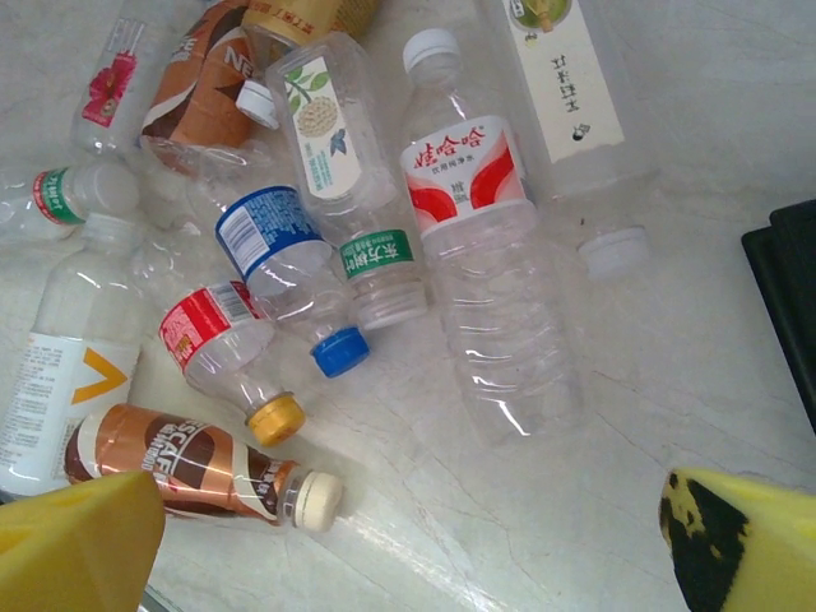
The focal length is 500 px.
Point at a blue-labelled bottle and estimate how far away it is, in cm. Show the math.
Pixel: (274, 242)
Endpoints: (224, 149), (332, 376)
Size in pixels = √((332 - 224)² + (376 - 149)²) = 251 px
Actual size ≈ 15.3 cm
Depth = focal length · actual size / size in pixels = 500 · 15.3 / 251 = 30.5 cm
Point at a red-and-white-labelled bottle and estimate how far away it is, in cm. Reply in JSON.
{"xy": [466, 179], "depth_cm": 24.1}
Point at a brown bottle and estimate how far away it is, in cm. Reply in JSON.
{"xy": [180, 459], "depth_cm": 28.4}
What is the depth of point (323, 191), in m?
0.271
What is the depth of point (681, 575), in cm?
8.8
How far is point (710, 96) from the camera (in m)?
0.268
